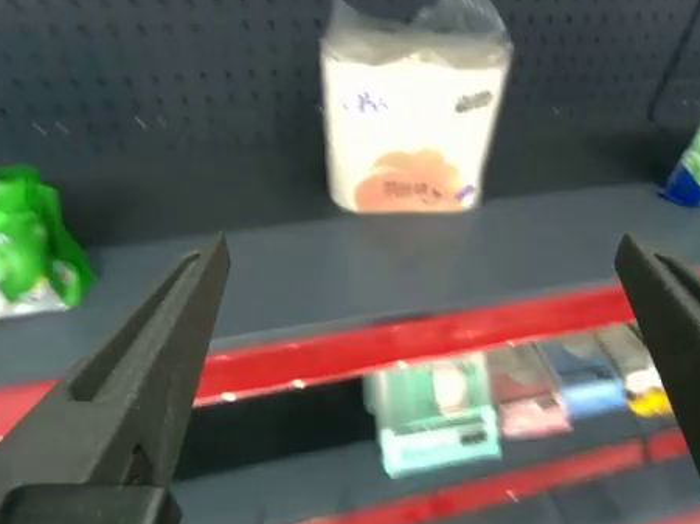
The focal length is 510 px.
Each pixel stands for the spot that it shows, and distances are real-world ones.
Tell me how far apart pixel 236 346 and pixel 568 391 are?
60.9 centimetres

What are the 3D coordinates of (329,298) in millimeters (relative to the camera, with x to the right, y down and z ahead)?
(-17, 32, 445)

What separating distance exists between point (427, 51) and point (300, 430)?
59.4 centimetres

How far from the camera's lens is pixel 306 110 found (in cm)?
61.9

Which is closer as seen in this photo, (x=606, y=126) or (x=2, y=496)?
(x=2, y=496)

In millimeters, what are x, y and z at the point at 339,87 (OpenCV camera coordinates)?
(-9, -149, 440)

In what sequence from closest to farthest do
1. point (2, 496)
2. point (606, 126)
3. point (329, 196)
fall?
point (2, 496) < point (329, 196) < point (606, 126)

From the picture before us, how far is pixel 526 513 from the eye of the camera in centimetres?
105.1

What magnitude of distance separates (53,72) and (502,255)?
0.493m

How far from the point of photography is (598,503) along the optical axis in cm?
107.8

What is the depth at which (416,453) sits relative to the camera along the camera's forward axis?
72.9cm

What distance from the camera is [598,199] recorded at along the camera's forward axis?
0.557 meters

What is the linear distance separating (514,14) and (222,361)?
513mm

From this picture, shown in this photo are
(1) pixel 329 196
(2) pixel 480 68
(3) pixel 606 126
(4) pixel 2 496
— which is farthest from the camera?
(3) pixel 606 126

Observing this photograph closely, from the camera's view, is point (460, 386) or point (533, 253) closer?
point (533, 253)

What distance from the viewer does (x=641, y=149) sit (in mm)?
644

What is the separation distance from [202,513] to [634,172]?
28.85 inches

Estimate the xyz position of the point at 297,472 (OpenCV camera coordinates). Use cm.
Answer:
(-7.8, 31.3, 75.7)

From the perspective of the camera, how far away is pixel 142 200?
0.552m

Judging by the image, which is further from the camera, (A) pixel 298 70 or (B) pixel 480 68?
(A) pixel 298 70

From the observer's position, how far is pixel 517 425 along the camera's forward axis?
2.529 feet

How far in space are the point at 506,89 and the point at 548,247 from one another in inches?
10.41

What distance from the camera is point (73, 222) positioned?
525 millimetres
